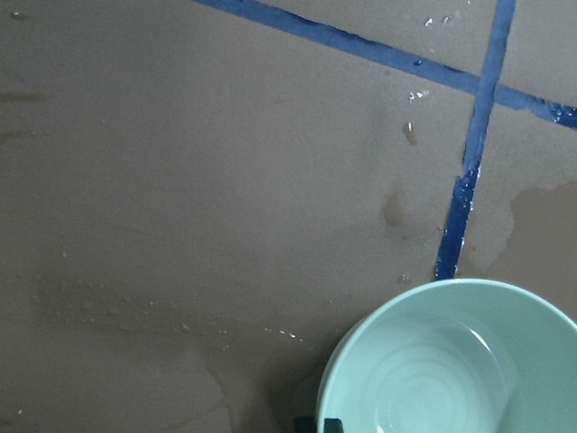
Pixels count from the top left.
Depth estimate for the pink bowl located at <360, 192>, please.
pink bowl not visible

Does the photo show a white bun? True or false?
false

Give the pixel coordinates of a bowl.
<443, 364>

How far is point <330, 403> from where the picture was taken?
17.7 centimeters

What's the distance to point <483, 128> from the camera position?
20.5 centimeters

